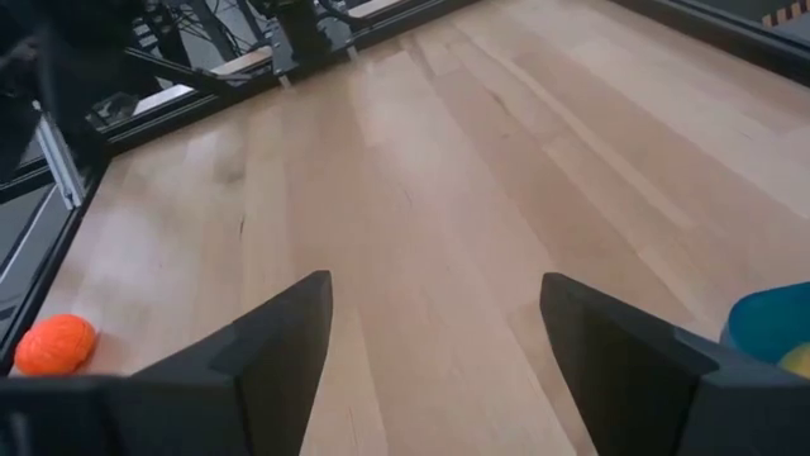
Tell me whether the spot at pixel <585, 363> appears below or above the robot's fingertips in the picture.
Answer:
below
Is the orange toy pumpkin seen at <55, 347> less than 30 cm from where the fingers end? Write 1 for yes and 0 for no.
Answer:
0
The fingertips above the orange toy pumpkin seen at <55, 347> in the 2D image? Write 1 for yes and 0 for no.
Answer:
1
